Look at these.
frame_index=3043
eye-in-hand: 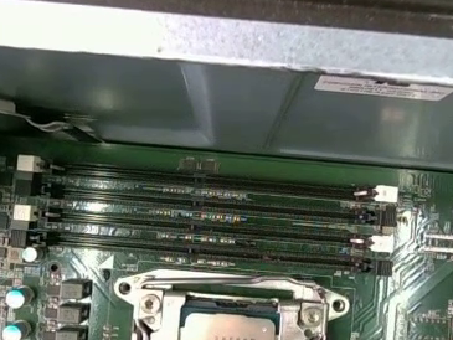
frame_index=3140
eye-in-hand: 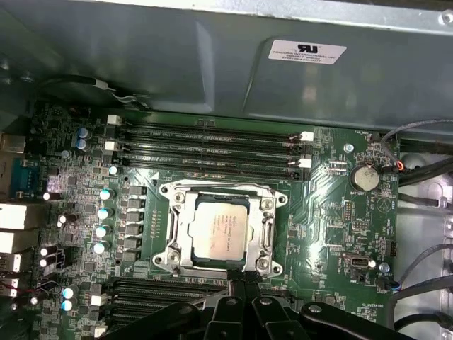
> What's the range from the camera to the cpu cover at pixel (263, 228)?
I'd estimate 0.22 metres.
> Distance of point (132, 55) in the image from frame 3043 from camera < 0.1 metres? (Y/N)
Y
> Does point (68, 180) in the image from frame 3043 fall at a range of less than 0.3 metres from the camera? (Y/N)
Y
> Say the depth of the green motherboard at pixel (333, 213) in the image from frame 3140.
Roughly 0.23 metres from the viewpoint.
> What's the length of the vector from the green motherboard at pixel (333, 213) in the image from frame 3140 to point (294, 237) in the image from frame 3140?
Straight line: 0.04 metres.
